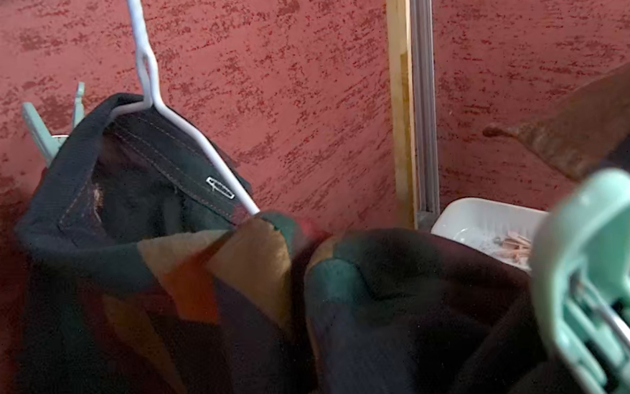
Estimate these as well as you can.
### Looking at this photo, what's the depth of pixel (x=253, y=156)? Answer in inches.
23.5

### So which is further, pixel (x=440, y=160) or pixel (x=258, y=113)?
pixel (x=440, y=160)

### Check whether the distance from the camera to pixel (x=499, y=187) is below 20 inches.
nope

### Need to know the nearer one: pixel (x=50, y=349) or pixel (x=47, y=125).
pixel (x=50, y=349)

